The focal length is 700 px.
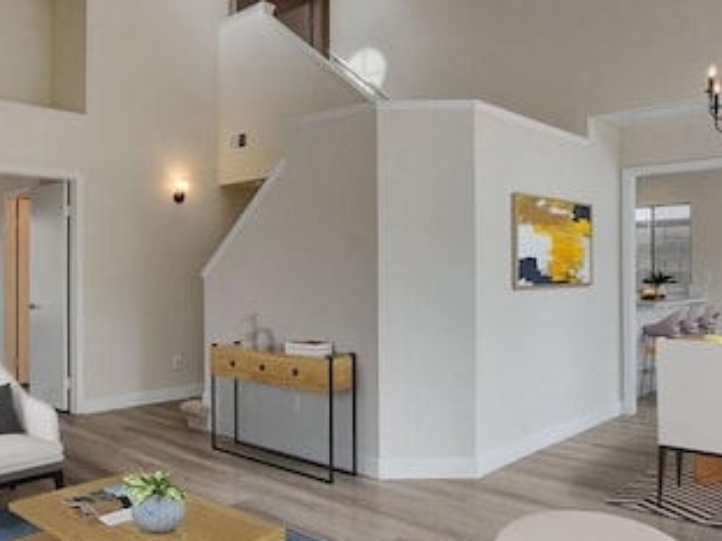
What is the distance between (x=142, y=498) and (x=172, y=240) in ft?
15.8

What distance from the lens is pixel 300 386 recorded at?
443 centimetres

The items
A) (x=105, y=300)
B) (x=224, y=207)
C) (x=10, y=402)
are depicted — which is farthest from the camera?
(x=224, y=207)

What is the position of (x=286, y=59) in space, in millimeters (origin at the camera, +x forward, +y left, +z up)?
(6989, 773, 2127)

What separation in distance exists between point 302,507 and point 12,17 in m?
5.09

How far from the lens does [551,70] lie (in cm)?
603

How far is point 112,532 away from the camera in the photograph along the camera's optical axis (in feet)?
7.61

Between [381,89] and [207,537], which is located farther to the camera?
[381,89]

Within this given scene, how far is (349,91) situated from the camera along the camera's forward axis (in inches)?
263

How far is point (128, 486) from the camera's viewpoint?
240 cm

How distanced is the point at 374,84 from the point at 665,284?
4104 millimetres

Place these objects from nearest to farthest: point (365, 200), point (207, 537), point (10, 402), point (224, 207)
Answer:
1. point (207, 537)
2. point (10, 402)
3. point (365, 200)
4. point (224, 207)

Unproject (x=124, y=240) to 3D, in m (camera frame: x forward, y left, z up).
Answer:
(6.41, 2.25, 0.29)

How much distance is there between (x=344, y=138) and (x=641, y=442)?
3.13 metres

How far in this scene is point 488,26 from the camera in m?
6.45

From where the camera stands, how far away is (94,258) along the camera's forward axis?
6150mm

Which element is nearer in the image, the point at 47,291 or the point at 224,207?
the point at 47,291

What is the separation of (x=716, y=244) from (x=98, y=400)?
6.57 metres

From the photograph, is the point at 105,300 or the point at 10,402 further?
the point at 105,300

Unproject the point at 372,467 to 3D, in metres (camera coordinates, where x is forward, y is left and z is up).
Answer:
(4.38, -0.05, -1.23)

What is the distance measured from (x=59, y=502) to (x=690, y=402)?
319 centimetres

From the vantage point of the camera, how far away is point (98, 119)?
622cm

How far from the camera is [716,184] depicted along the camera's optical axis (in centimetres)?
782
